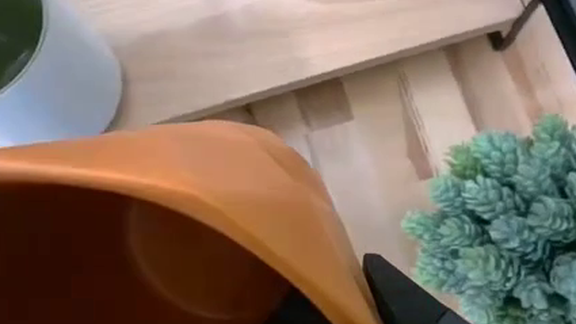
**is the spot at (x=498, y=137) nearer to camera compared to the spot at (x=378, y=119)**
Yes

**Answer this for the image: the spot at (x=327, y=107) closer to the camera than the spot at (x=105, y=182)?**
No

**The spot at (x=401, y=265) — depth?**
About 318 mm

